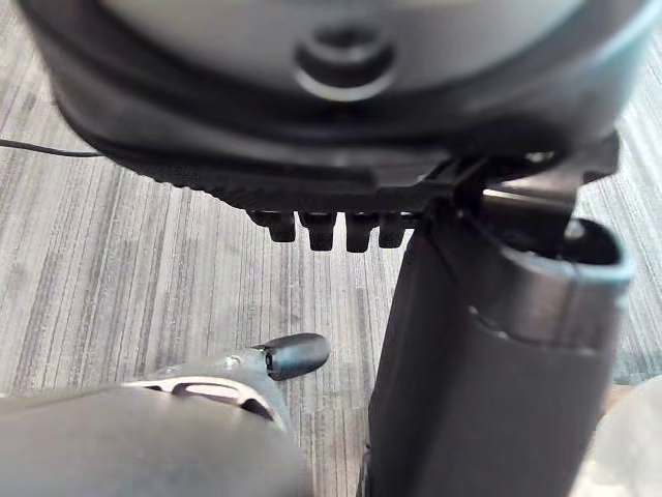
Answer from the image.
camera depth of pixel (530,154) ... 50 mm
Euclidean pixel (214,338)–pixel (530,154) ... 603 mm
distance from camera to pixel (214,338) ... 568 mm
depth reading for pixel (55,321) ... 538 mm
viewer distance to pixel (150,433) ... 140 mm
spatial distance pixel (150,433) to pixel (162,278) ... 515 mm
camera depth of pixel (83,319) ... 546 mm
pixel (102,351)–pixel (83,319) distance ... 70 mm
